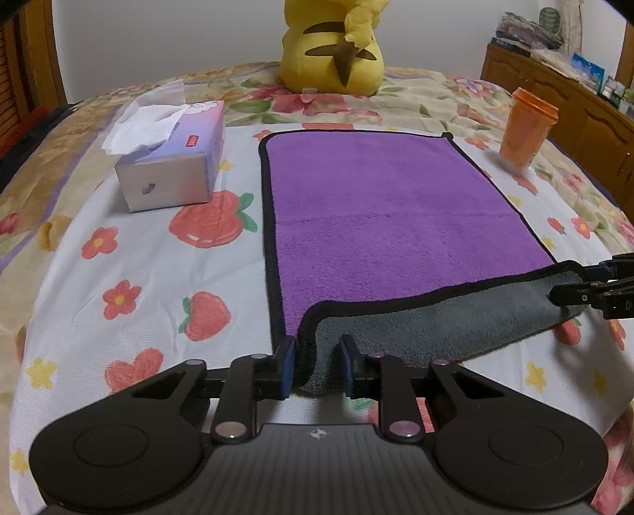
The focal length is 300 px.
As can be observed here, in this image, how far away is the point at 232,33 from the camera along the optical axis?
41.79 inches

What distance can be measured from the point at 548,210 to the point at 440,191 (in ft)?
0.648

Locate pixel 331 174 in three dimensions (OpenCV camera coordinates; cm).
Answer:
(1.2, -10.4, 29.7)

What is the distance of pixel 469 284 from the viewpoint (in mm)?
209

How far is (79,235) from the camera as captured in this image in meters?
0.217

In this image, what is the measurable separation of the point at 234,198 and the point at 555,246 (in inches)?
14.54

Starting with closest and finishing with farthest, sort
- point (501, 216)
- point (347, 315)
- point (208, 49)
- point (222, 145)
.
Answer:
point (347, 315) → point (501, 216) → point (222, 145) → point (208, 49)

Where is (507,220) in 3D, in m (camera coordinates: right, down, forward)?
(0.211, -0.061, 0.282)

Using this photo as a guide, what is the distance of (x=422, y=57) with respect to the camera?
1320 millimetres

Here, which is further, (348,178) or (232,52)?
(232,52)

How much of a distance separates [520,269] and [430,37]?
5.747ft

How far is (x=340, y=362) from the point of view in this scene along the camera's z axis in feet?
0.495

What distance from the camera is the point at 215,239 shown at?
0.750ft

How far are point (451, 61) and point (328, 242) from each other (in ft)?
6.206

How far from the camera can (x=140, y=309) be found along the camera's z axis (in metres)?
0.179

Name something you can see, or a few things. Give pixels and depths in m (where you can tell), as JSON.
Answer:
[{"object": "purple towel", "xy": [388, 214], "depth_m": 0.261}, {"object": "wooden cabinet", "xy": [563, 103]}, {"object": "tissue box", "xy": [174, 159], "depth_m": 0.217}, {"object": "yellow plush toy", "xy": [333, 44], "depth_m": 0.460}]

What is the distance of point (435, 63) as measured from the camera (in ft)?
4.446

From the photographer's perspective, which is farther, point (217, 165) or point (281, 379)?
point (217, 165)
